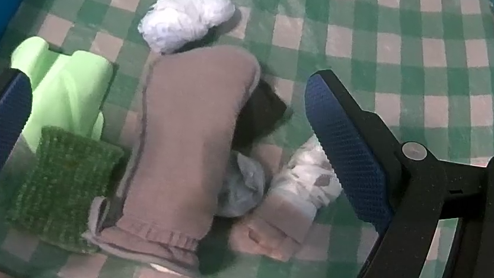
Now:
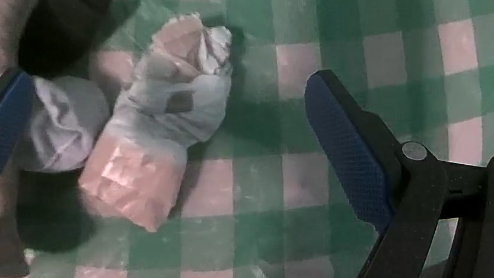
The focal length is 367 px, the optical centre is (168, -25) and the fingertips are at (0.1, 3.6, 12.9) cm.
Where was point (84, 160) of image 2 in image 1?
[251, 210]
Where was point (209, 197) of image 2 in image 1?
[314, 248]
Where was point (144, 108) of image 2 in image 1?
[302, 181]
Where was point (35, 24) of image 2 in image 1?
[240, 118]
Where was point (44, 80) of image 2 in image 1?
[242, 155]
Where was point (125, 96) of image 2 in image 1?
[288, 172]
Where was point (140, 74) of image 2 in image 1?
[302, 160]
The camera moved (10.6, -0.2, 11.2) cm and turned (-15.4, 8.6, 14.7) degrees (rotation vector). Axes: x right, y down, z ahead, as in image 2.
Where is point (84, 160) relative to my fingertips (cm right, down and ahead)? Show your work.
In image 1: (251, 210)
Lens distortion: too large to triangulate
Depth by eye ≈ 17.5 cm
Right of the camera ≈ -4.5 cm
Down from the camera ≈ 9.9 cm
Offset = (right, down, depth) - fingertips = (-4.5, 9.9, 17.5) - (0.1, 3.6, 12.9) = (-4.6, 6.3, 4.6) cm
If I closed now, would that point be between the fingertips? no
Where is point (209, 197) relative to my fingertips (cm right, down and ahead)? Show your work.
In image 1: (314, 248)
Lens distortion: too large to triangulate
Depth by eye ≈ 18.3 cm
Right of the camera ≈ 2.3 cm
Down from the camera ≈ 12.8 cm
Offset = (right, down, depth) - fingertips = (2.3, 12.8, 18.3) - (0.1, 3.6, 12.9) = (2.2, 9.2, 5.4) cm
If I closed now, would that point be between the fingertips? no
